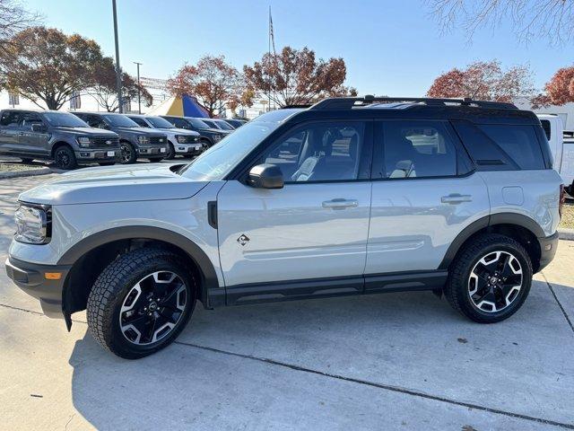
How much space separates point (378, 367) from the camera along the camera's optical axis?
10.1ft

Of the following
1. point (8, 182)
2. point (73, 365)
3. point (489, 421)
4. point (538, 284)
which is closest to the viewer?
point (489, 421)

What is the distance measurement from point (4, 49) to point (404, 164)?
14.5 metres

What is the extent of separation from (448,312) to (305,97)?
36344mm

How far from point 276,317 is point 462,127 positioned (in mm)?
2262

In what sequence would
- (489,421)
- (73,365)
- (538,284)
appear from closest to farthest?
1. (489,421)
2. (73,365)
3. (538,284)

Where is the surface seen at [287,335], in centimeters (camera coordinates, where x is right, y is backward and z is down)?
(0, -353, 96)

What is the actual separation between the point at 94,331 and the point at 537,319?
12.0ft

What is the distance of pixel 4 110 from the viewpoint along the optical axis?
1277 centimetres

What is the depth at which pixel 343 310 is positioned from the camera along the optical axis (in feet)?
13.2

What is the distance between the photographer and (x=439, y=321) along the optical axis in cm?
382

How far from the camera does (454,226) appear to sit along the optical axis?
3.57 meters

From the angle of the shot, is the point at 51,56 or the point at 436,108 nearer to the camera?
the point at 436,108

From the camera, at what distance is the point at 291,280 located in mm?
3355

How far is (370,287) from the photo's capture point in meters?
3.52

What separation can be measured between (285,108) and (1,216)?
5.23m

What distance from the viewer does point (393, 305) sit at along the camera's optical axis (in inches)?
164

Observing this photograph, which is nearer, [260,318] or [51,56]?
[260,318]

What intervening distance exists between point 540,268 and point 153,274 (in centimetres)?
338

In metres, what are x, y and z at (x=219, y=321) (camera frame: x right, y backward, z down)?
(-0.58, -3.75, 0.91)

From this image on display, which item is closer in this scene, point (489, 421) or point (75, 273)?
point (489, 421)

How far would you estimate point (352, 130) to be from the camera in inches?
136

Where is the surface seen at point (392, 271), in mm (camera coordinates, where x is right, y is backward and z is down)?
(857, -3564, 456)
